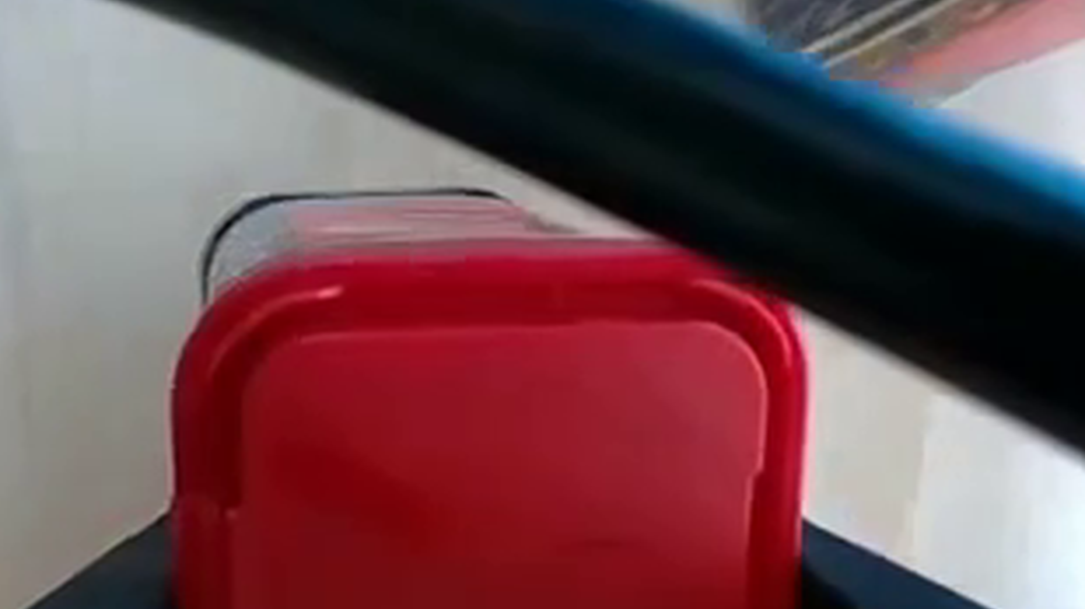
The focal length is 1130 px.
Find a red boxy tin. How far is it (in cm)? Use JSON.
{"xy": [488, 393], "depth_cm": 8.0}
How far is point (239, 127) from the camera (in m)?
0.17
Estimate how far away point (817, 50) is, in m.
0.18
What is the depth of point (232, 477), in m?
0.08
